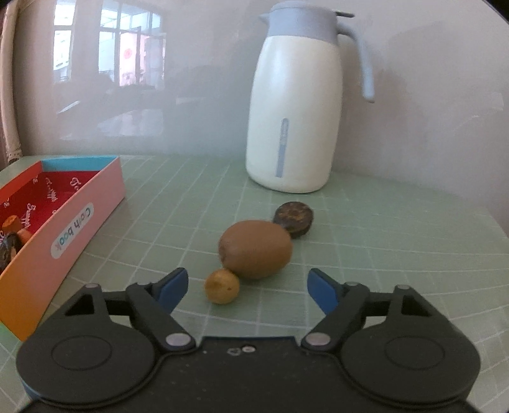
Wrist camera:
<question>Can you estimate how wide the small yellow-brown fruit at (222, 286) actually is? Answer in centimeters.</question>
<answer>2.5 cm</answer>
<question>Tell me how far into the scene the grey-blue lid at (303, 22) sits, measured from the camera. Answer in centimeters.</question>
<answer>20.9 cm</answer>
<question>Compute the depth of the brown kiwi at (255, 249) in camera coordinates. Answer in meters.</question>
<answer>0.174 m</answer>
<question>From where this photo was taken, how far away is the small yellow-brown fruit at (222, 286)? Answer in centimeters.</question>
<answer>15.7 cm</answer>
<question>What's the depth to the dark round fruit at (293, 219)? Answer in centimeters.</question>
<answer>23.1 cm</answer>
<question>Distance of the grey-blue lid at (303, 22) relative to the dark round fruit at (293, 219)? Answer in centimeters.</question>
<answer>24.1 cm</answer>
